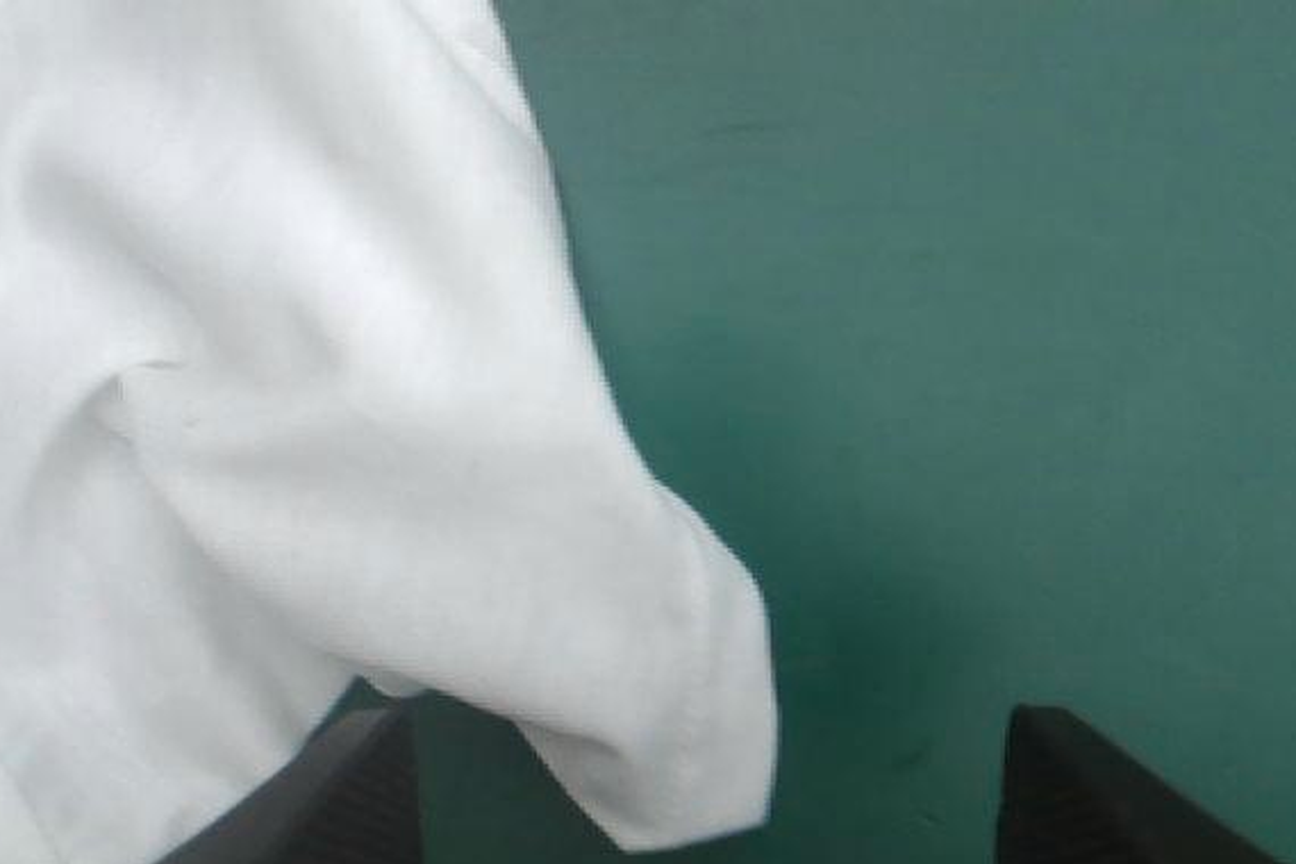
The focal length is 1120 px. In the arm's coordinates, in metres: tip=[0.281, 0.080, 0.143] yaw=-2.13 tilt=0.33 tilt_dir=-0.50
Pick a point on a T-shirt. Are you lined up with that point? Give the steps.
T-shirt: at (294, 433)
Going straight down, the gripper lands at: (704, 693)
Offset right in the image ≈ -0.064 m
Offset up in the image ≈ 0.039 m
Image right, in the arm's axes = (cos(yaw), sin(yaw)) = (cos(-2.13), sin(-2.13)) = (-0.531, -0.848)
Image up, in the arm's axes = (-sin(yaw), cos(yaw)) = (0.848, -0.531)
Move = offset right * image right + offset up * image up = -0.064 * (-0.531, -0.848) + 0.039 * (0.848, -0.531) = (0.067, 0.034) m
Target = tip + move = (0.281, 0.080) + (0.067, 0.034) = (0.348, 0.114) m
Distance to move = sqrt(0.067^2 + 0.034^2) = 0.075 m
Lined up (within 0.02 m)? 0.075 >= 0.02, so no
